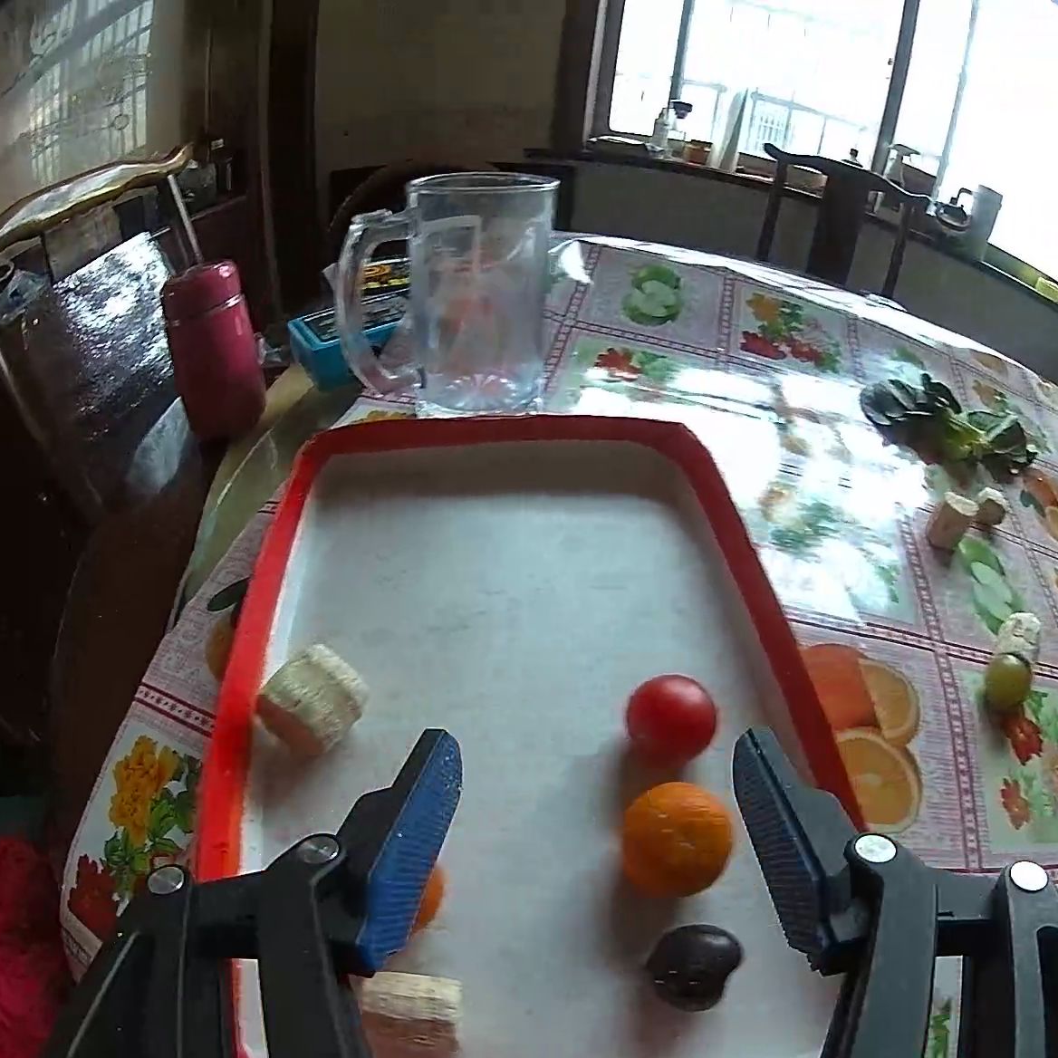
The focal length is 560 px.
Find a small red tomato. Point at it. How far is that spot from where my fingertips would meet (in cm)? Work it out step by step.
Where the fingertips would meet: at (593, 740), depth ≈ 13.1 cm
Small red tomato: at (670, 717), depth ≈ 18.0 cm
Ahead = object depth - fingertip depth = 18.0 - 13.1 = 4.9 cm
Right of the fingertips ≈ 2.5 cm
Down from the fingertips ≈ 0.6 cm
Straight-line distance = sqrt(ahead^2 + right^2 + down^2) = sqrt(4.9^2 + 2.5^2 + 0.6^2) = 5.5 cm
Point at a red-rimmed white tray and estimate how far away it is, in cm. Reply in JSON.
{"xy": [504, 574], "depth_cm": 24.7}
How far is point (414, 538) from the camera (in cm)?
25.5
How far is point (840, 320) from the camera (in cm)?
45.1
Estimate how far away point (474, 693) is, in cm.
20.6
